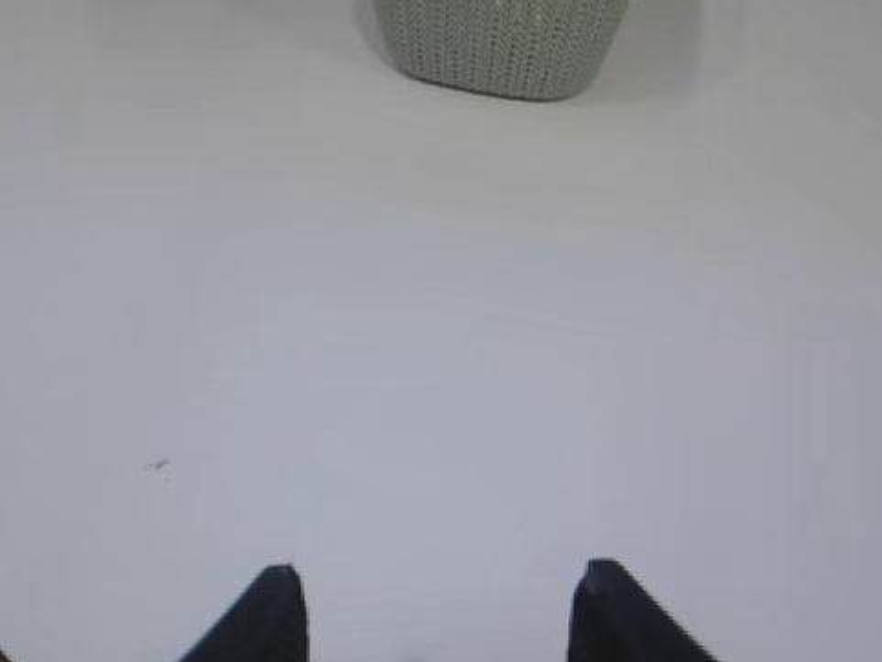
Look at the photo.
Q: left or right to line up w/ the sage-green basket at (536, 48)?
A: Right.
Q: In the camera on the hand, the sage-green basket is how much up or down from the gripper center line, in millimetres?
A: Up: 44 mm.
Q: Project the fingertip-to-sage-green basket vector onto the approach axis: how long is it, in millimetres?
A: Roughly 421 mm.
